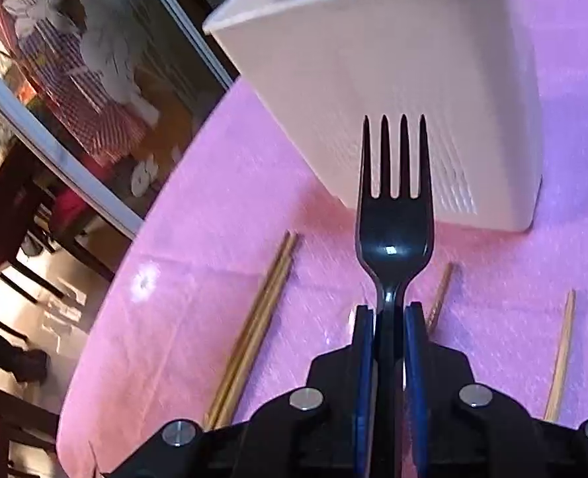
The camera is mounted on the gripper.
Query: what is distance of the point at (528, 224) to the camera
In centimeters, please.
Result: I'd estimate 19.5 cm.
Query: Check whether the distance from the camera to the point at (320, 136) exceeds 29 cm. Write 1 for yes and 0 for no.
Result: 0
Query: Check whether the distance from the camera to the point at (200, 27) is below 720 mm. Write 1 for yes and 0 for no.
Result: 0
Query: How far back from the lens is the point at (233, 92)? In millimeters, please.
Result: That's 492 mm.
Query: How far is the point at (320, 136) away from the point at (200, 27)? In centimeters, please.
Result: approx 137.1 cm
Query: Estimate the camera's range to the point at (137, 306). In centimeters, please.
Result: Its depth is about 35.3 cm.
